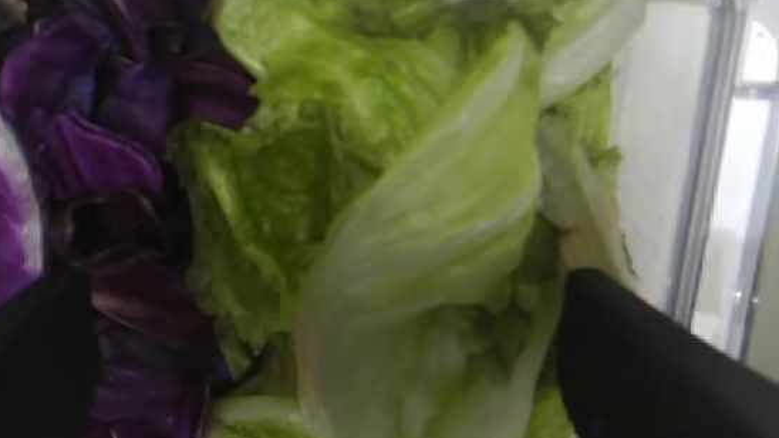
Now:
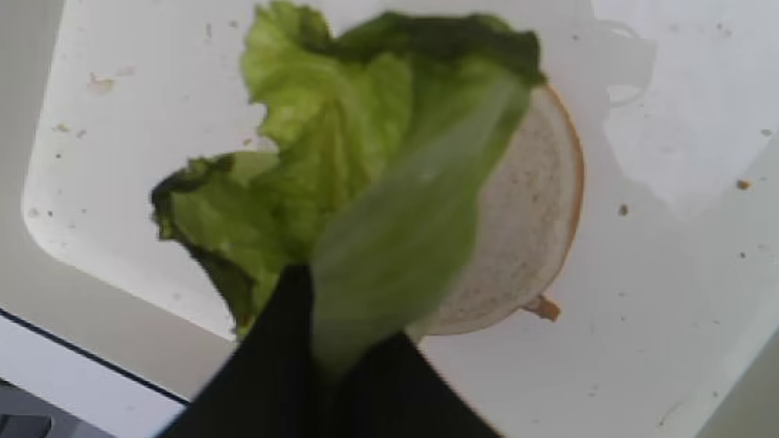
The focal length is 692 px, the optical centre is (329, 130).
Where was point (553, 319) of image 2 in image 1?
out of view
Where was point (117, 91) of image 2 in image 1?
out of view
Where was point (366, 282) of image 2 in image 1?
moved
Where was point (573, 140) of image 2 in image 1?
out of view
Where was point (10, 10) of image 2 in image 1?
out of view
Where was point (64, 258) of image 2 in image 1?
out of view
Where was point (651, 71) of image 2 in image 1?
out of view
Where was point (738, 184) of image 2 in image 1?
out of view
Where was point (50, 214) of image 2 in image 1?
out of view
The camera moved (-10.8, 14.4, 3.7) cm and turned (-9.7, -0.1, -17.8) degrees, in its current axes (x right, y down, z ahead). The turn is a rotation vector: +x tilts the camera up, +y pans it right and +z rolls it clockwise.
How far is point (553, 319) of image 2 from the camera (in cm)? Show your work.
Match in image 1: out of view, so can't triangulate
Estimated depth ≈ 21.2 cm
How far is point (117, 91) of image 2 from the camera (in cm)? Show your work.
Match in image 1: out of view, so can't triangulate
Estimated depth ≈ 22.4 cm
